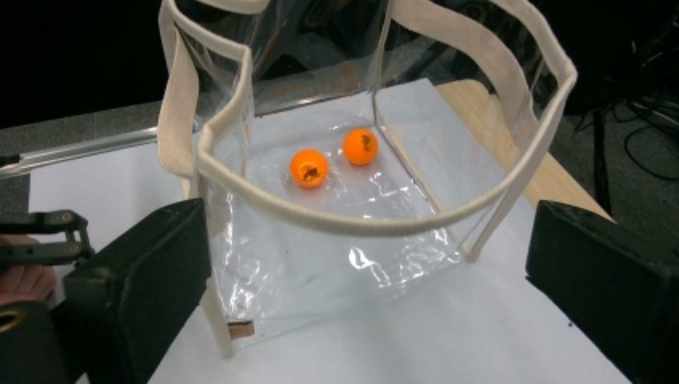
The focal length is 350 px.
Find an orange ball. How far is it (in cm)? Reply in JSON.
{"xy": [359, 148], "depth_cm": 39.5}
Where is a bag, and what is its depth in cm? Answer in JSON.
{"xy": [463, 124], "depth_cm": 46.4}
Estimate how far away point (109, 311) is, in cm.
5.4
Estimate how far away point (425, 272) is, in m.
0.336
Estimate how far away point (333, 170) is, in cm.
40.2
